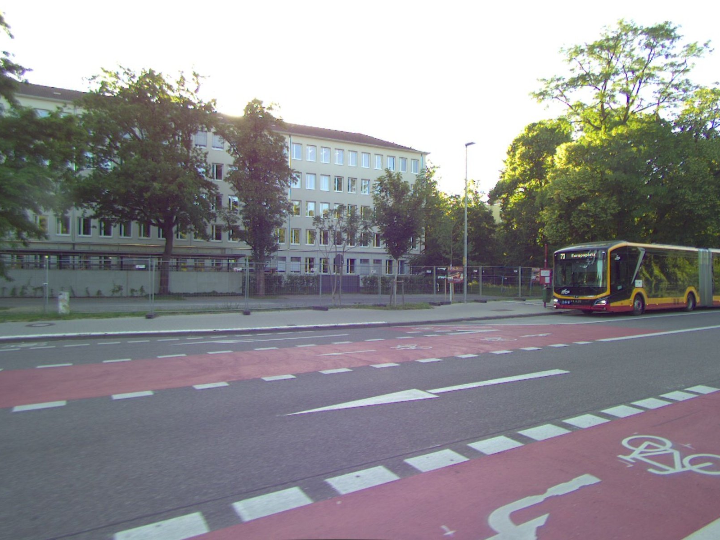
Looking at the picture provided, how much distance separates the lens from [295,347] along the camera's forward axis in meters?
9.35

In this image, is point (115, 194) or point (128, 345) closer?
point (128, 345)

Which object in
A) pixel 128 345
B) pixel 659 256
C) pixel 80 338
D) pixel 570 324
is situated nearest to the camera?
pixel 128 345

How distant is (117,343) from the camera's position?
9879 mm

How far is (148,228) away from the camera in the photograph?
1764 inches

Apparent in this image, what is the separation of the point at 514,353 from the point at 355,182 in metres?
48.1

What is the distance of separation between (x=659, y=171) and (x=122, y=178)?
4210 centimetres

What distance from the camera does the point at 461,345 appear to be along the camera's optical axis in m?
9.50

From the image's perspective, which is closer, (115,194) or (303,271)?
(115,194)

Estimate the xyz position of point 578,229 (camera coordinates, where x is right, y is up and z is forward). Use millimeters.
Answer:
(18068, 3251, 37610)

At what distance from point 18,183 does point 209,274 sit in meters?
19.2

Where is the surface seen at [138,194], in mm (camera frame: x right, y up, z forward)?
(-16383, 5349, 32046)

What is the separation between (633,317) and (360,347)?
13.0 metres

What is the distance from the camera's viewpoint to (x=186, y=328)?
12.8m

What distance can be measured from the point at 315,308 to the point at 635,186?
94.3 ft

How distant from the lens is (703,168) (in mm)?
34716

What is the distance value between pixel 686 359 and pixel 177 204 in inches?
1440

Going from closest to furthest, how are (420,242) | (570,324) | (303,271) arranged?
(570,324) < (303,271) < (420,242)

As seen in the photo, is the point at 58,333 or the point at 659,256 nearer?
the point at 58,333

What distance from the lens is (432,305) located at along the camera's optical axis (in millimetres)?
21128

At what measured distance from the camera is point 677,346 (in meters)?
9.58

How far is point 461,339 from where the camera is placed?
10723 millimetres

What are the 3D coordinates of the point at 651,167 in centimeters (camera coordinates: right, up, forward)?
(2145, 726, 3380)
